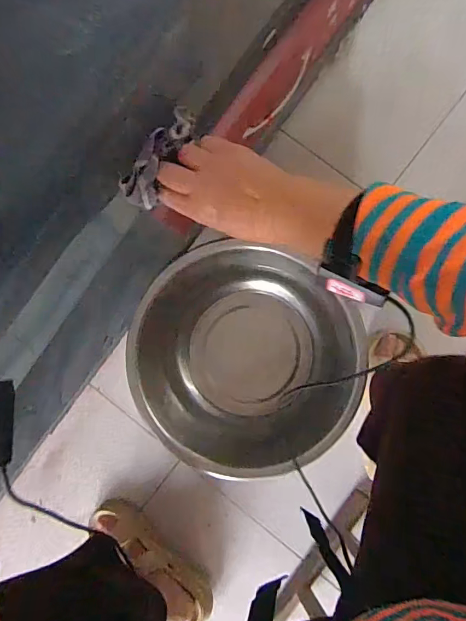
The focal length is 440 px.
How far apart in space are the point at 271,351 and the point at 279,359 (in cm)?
2.1

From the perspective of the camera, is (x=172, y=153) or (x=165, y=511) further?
(x=165, y=511)

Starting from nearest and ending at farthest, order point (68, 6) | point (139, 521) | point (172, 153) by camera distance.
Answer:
point (172, 153), point (68, 6), point (139, 521)

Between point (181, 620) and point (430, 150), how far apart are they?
0.918m

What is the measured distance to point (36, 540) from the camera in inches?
26.05

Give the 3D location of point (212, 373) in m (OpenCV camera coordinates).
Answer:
(-0.037, 0.117, 0.802)

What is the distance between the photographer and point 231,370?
0.804 m

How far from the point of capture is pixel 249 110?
596 millimetres

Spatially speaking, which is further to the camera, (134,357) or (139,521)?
(139,521)

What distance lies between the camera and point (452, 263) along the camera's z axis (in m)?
0.277

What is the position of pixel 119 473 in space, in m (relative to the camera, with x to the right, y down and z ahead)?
(-0.219, 0.316, 0.842)

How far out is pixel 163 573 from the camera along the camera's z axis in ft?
2.439

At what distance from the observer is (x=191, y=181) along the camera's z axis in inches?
16.11

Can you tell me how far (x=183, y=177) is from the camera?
0.411m

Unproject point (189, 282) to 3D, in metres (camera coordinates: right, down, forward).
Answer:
(-0.074, -0.047, 0.756)

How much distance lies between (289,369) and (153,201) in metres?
0.451

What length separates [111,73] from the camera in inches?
24.58

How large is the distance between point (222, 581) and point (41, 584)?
33.9 cm

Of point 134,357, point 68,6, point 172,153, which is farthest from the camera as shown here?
point 134,357

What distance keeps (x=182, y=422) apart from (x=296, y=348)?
24.0cm

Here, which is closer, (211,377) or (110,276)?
(110,276)

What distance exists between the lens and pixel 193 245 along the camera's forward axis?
713 mm

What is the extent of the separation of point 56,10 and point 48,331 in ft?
1.378
